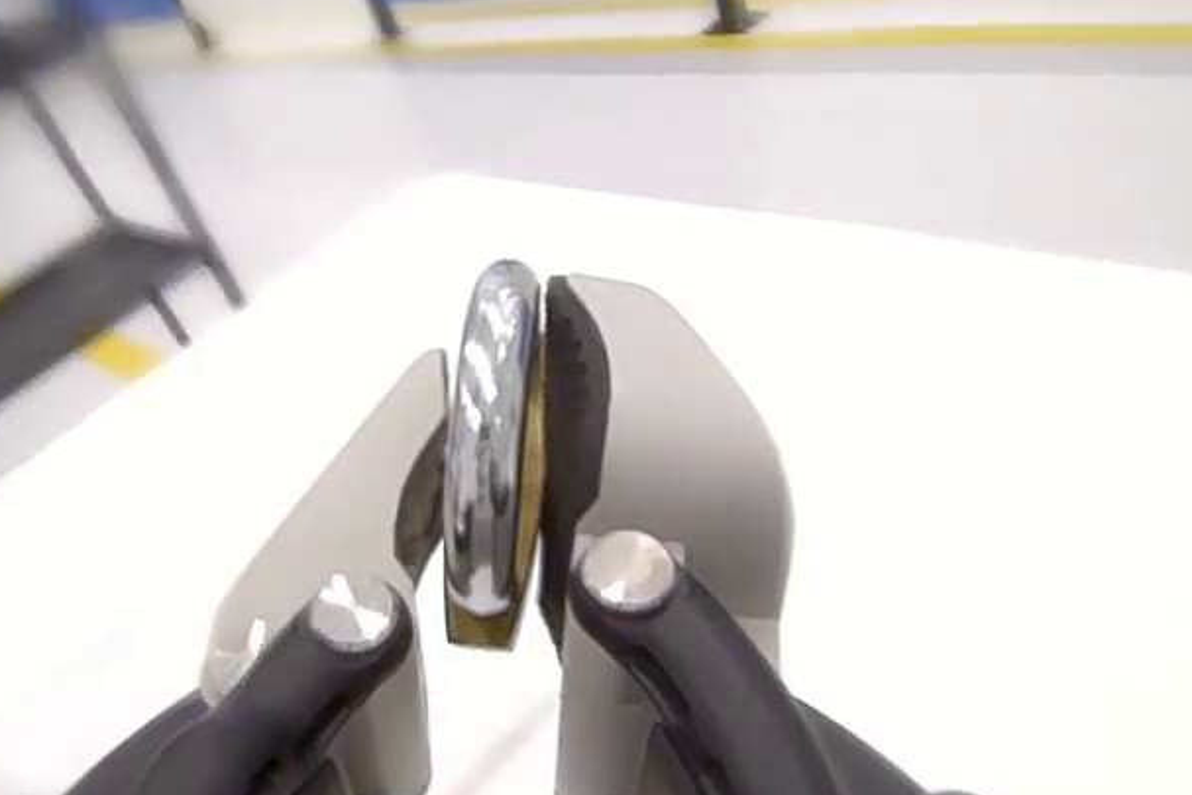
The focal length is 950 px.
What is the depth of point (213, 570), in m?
0.472
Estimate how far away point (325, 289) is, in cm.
67.2
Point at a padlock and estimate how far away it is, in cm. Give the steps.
Pixel: (482, 474)
Endpoints: (444, 451), (544, 455)
Size in pixels = √((544 − 444)² + (455 − 451)²) = 100 px
True size ≈ 1.2 cm
Distance = focal length × true size / size in pixels = 950 × 1.2 / 100 = 11.4 cm
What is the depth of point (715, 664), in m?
0.074
